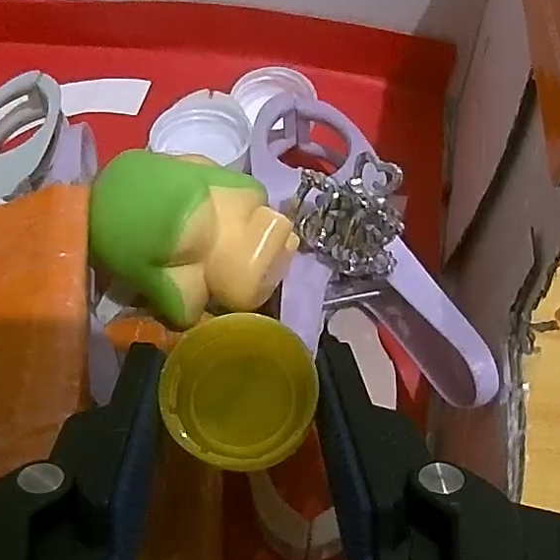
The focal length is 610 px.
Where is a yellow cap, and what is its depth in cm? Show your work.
Location: (241, 401)
Edges: (228, 472), (248, 312)
Size in pixels = sqrt((248 - 228)^2 + (472 - 312)^2) = 161 px
Actual size ≈ 3.0 cm
Distance from the camera = focal length * actual size / size in pixels = 610 * 3.0 / 161 = 11.4 cm
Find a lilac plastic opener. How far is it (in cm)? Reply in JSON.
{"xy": [434, 336], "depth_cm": 12.9}
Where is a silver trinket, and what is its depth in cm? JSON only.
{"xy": [353, 215], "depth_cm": 13.6}
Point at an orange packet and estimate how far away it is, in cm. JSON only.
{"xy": [27, 311], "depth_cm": 11.7}
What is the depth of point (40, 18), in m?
0.25
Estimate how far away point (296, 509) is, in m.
0.12
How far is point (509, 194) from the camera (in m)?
0.14
